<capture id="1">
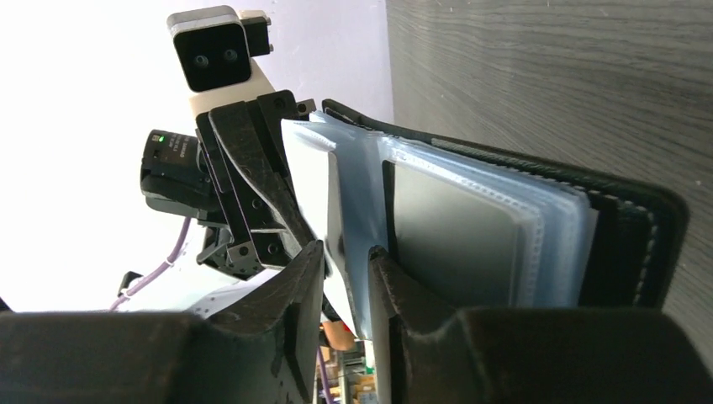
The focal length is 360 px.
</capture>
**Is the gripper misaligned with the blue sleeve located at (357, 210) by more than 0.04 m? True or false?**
false

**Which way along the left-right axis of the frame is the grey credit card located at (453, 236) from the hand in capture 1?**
right

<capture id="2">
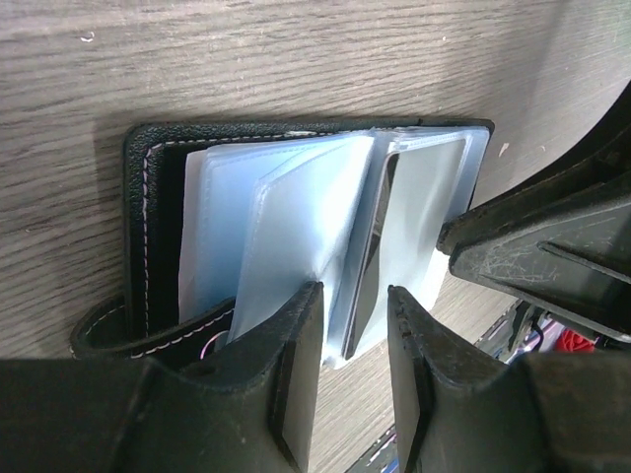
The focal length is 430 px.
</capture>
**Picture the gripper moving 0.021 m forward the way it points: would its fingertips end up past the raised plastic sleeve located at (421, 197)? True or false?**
false

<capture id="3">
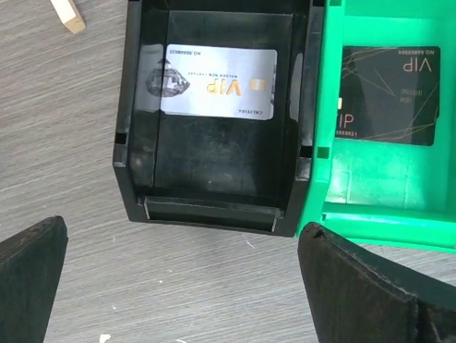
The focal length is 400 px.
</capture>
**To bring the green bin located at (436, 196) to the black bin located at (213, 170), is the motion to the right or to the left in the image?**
left

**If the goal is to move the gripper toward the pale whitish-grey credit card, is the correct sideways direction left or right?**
right

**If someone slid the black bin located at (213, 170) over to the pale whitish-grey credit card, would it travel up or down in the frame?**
up

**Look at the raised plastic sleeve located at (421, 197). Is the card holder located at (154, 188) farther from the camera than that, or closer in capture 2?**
closer

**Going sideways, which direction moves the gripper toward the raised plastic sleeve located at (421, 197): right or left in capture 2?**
right

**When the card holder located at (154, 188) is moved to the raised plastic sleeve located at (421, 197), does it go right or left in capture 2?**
right

